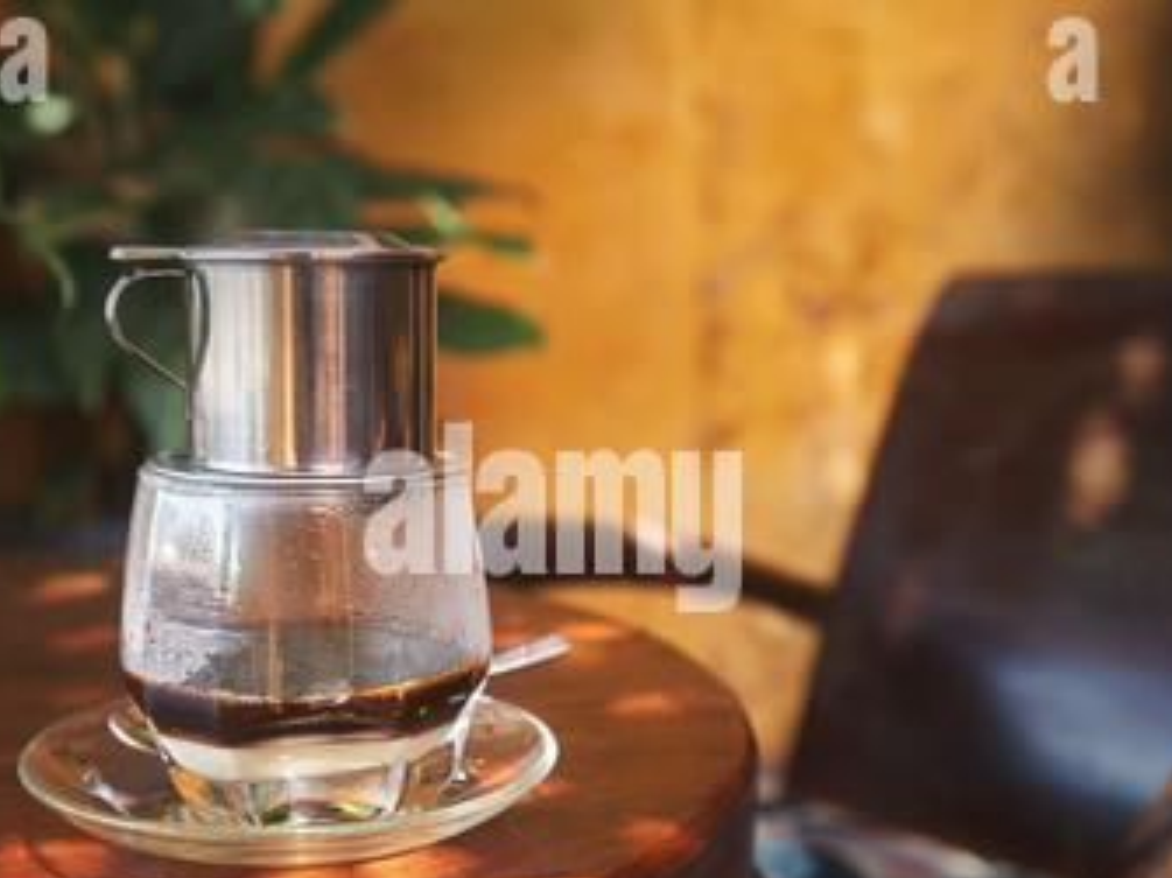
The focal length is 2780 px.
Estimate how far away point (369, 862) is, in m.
0.693
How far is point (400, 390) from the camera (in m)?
0.693
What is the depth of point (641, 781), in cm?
75.2
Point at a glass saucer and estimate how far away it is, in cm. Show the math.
Location: (173, 830)
Opposite edges: (33, 795), (551, 767)
Apparent size = √((551 − 33)² + (795 − 767)²) = 519 px
Real size ≈ 13.6 cm
Distance from the camera = focal length × real size / apparent size = 2780 × 13.6 / 519 = 72.8 cm
